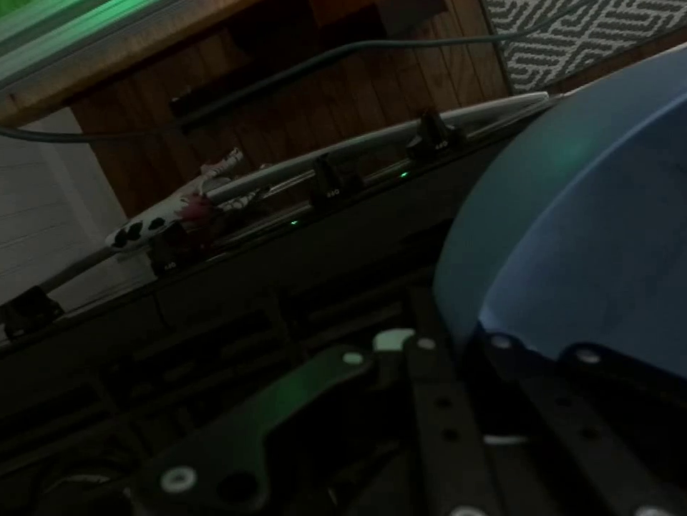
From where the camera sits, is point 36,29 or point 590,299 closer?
point 590,299

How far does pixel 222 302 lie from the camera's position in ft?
1.249

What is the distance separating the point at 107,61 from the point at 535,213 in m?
0.411

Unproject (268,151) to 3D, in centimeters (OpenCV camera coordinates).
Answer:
(-18.9, -26.8, 132.3)

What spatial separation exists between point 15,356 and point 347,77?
1052mm

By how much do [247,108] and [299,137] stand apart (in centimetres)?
14.5

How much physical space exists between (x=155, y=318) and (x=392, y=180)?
19.8 centimetres

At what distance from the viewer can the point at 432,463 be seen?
80mm

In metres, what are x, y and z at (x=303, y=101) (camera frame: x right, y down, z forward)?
(-0.100, -0.385, 1.292)

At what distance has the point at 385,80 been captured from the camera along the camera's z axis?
1284 millimetres

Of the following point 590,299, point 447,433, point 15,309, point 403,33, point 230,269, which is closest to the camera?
point 447,433

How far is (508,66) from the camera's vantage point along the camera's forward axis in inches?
50.52

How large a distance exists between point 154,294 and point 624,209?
313 mm

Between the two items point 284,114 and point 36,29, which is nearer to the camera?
point 36,29

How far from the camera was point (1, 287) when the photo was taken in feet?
2.883

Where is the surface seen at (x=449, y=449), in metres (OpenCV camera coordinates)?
(0.017, 0.031, 0.085)

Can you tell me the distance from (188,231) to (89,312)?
143 mm

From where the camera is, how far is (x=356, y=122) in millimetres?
1308

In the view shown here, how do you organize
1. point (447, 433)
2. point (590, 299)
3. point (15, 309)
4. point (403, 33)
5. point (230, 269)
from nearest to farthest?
1. point (447, 433)
2. point (590, 299)
3. point (230, 269)
4. point (15, 309)
5. point (403, 33)

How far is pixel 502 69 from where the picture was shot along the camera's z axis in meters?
1.276

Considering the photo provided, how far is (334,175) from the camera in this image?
42.8 centimetres

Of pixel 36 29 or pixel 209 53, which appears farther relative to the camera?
pixel 209 53

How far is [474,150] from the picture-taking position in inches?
13.59
